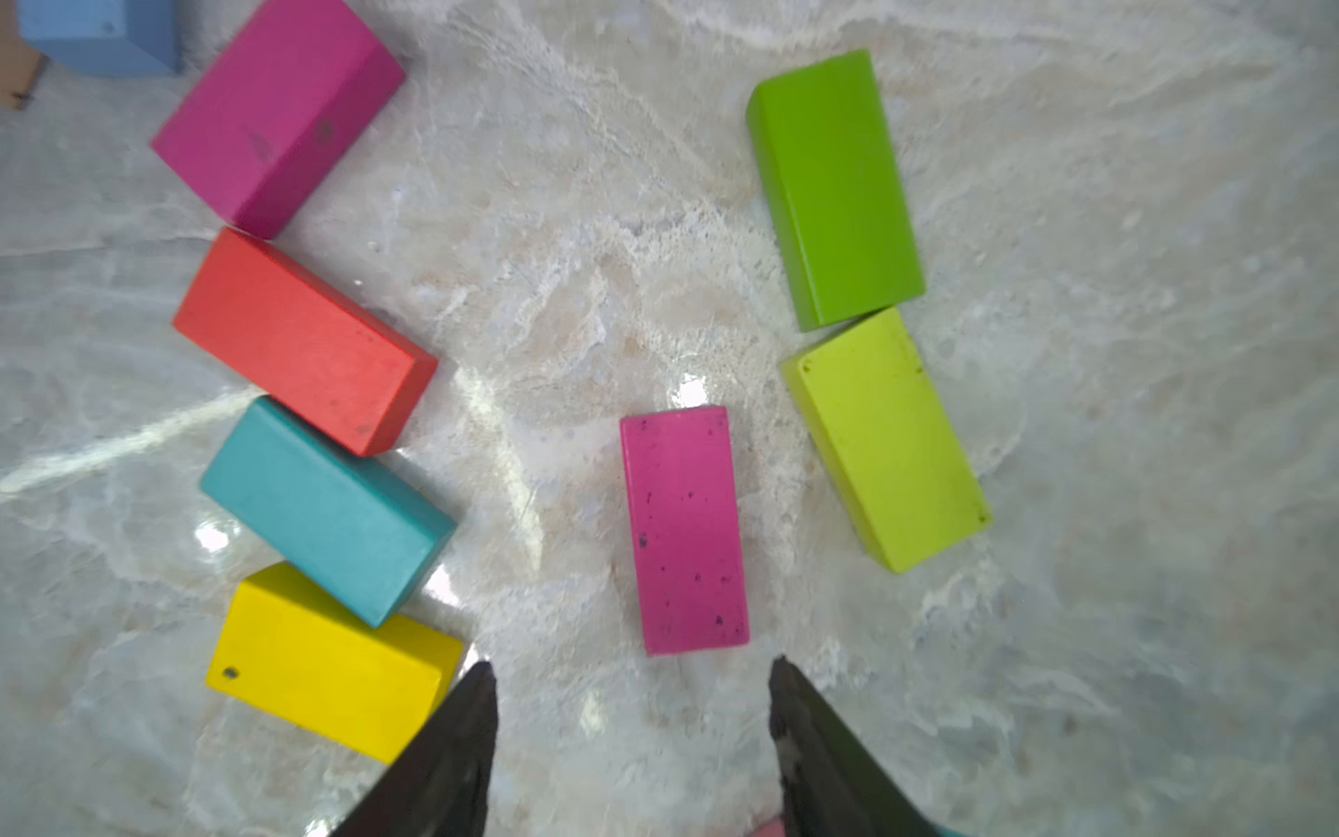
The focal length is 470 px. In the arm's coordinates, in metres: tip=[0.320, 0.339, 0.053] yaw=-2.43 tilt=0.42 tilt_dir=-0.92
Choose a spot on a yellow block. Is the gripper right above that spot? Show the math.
Yellow block: at (327, 659)
Where the gripper would land: (640, 618)
Offset right in the image ~ -0.084 m
Offset up in the image ~ -0.011 m
Image right, in the arm's axes = (cos(yaw), sin(yaw)) = (cos(-2.43), sin(-2.43)) = (-0.757, -0.653)
Image up, in the arm's axes = (-sin(yaw), cos(yaw)) = (0.653, -0.757)
Move = offset right * image right + offset up * image up = -0.084 * (-0.757, -0.653) + (-0.011) * (0.653, -0.757) = (0.056, 0.063) m
Target = tip + move = (0.320, 0.339) + (0.056, 0.063) = (0.376, 0.402) m
Length of the move = sqrt(0.056**2 + 0.063**2) = 0.084 m
Lined up (within 0.02 m)? 0.084 >= 0.02, so no
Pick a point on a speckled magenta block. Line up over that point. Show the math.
Speckled magenta block: at (685, 528)
Where the gripper would land: (640, 618)
Offset right in the image ~ 0.011 m
Offset up in the image ~ 0.024 m
Image right, in the arm's axes = (cos(yaw), sin(yaw)) = (cos(-2.43), sin(-2.43)) = (-0.757, -0.653)
Image up, in the arm's axes = (-sin(yaw), cos(yaw)) = (0.653, -0.757)
Move = offset right * image right + offset up * image up = 0.011 * (-0.757, -0.653) + 0.024 * (0.653, -0.757) = (0.007, -0.025) m
Target = tip + move = (0.320, 0.339) + (0.007, -0.025) = (0.327, 0.314) m
Length of the move = sqrt(0.007**2 + (-0.025)**2) = 0.026 m
Already lined up (within 0.02 m)? 0.026 >= 0.02, so no
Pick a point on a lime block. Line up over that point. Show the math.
Lime block: at (883, 441)
Where the gripper would land: (640, 618)
Offset right in the image ~ 0.062 m
Offset up in the image ~ 0.046 m
Image right, in the arm's axes = (cos(yaw), sin(yaw)) = (cos(-2.43), sin(-2.43)) = (-0.757, -0.653)
Image up, in the arm's axes = (-sin(yaw), cos(yaw)) = (0.653, -0.757)
Move = offset right * image right + offset up * image up = 0.062 * (-0.757, -0.653) + 0.046 * (0.653, -0.757) = (-0.017, -0.075) m
Target = tip + move = (0.320, 0.339) + (-0.017, -0.075) = (0.303, 0.264) m
Length of the move = sqrt((-0.017)**2 + (-0.075)**2) = 0.077 m
Already lined up (within 0.02 m)? 0.077 >= 0.02, so no
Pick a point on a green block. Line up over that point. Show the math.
Green block: at (832, 190)
Where the gripper would land: (640, 618)
Offset right in the image ~ 0.048 m
Offset up in the image ~ 0.104 m
Image right, in the arm's axes = (cos(yaw), sin(yaw)) = (cos(-2.43), sin(-2.43)) = (-0.757, -0.653)
Image up, in the arm's axes = (-sin(yaw), cos(yaw)) = (0.653, -0.757)
Move = offset right * image right + offset up * image up = 0.048 * (-0.757, -0.653) + 0.104 * (0.653, -0.757) = (0.032, -0.110) m
Target = tip + move = (0.320, 0.339) + (0.032, -0.110) = (0.352, 0.229) m
Length of the move = sqrt(0.032**2 + (-0.110)**2) = 0.115 m
Already lined up (within 0.02 m)? 0.115 >= 0.02, so no
